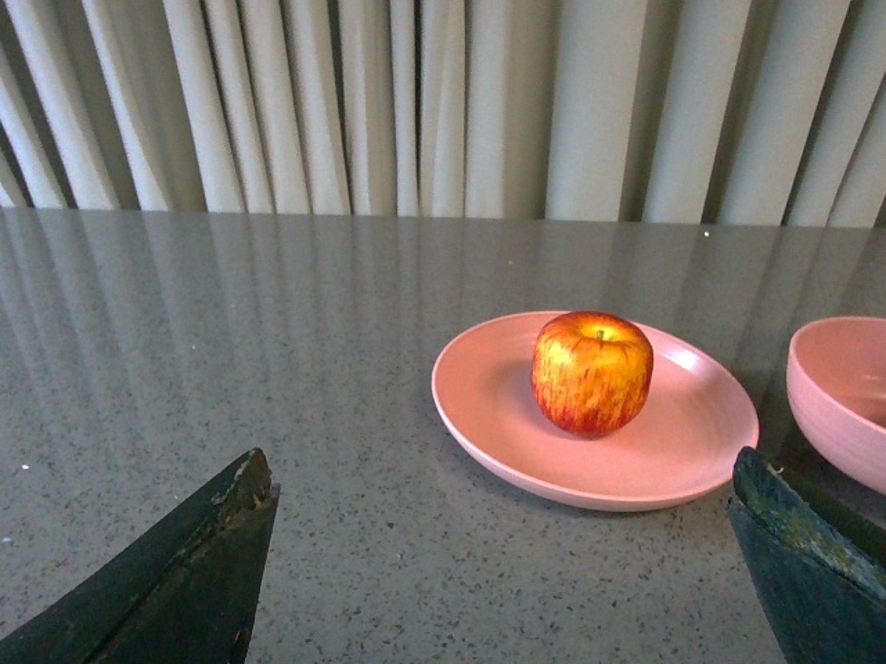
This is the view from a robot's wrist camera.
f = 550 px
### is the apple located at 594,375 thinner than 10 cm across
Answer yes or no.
Yes.

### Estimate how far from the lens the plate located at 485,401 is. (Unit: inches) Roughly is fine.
Roughly 14 in.

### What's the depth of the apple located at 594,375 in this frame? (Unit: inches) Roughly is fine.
Roughly 12 in.

